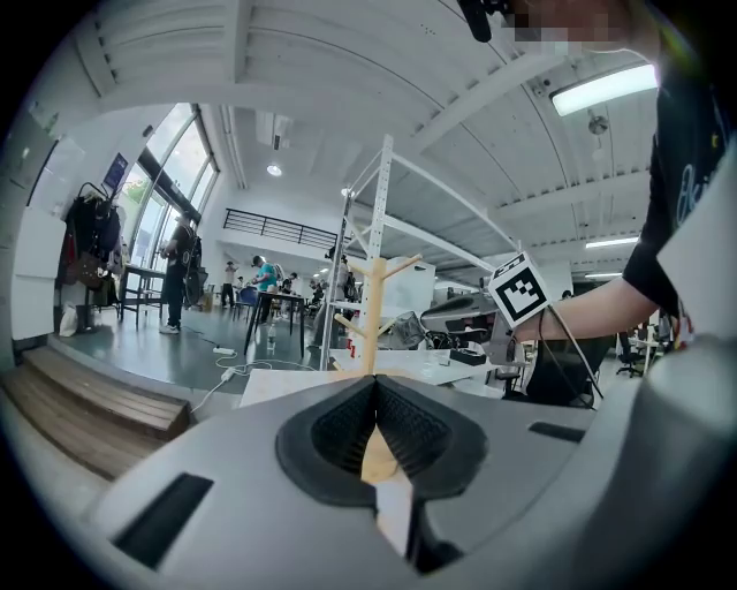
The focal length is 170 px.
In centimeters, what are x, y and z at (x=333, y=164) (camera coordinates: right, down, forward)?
(-102.1, -330.5, 393.0)

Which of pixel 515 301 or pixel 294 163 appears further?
pixel 294 163

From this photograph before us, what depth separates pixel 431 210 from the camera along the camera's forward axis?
1289 millimetres

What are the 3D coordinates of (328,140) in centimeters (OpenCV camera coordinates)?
(-97.1, -335.3, 311.0)

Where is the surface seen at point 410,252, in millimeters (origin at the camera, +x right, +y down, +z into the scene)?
(272, -262, 1205)

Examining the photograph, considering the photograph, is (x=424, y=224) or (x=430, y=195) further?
(x=424, y=224)

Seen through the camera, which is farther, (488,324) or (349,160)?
(349,160)

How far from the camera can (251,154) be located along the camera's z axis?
3.619 m

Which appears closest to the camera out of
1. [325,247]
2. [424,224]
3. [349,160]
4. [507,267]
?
[507,267]

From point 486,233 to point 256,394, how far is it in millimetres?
1945

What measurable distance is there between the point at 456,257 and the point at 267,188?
6.554m

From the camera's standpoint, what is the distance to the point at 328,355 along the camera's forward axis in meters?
1.168

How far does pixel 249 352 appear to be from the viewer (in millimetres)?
1680

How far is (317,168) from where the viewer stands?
4170 mm

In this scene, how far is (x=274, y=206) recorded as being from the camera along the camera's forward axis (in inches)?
202.60

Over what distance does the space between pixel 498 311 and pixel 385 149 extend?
39.14 inches

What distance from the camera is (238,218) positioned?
4.645m

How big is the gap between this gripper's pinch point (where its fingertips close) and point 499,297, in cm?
17.7

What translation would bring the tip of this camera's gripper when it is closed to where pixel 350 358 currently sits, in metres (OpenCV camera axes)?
(-0.134, 0.352, 0.861)

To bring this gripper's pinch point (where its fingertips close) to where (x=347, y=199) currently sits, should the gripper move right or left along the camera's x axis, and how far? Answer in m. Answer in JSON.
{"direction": "left", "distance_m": 0.209}

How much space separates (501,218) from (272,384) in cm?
350.5

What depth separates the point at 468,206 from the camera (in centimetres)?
112.2

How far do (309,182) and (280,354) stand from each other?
17.916ft

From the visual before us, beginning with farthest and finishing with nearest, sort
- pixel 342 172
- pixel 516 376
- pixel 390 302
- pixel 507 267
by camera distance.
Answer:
pixel 342 172 > pixel 516 376 > pixel 390 302 > pixel 507 267

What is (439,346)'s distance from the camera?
2.082 m

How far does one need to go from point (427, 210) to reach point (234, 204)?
6398 millimetres

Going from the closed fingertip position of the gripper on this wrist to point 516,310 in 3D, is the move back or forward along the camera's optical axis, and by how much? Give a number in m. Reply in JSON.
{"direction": "forward", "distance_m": 0.071}
